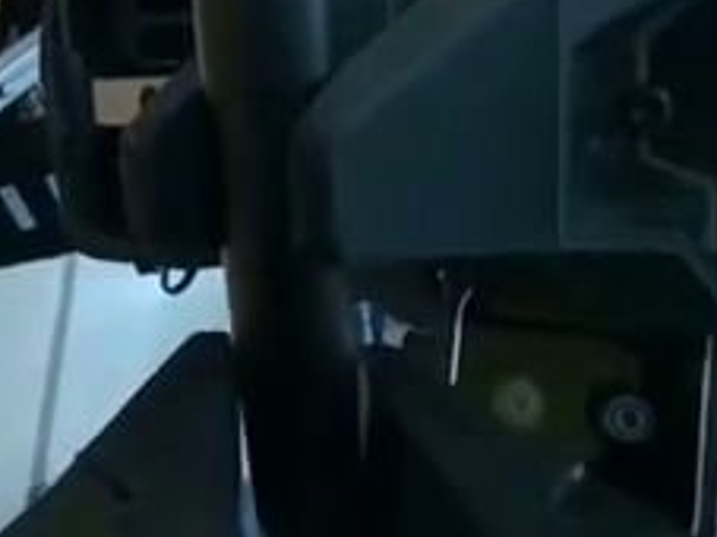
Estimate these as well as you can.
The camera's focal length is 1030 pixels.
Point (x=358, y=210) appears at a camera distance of 0.086 meters.
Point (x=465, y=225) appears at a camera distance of 0.097 meters.
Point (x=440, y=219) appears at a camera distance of 0.094 meters.
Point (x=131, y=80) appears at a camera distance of 0.188 meters.
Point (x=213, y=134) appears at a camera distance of 0.089 meters.
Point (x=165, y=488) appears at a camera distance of 0.071 meters.
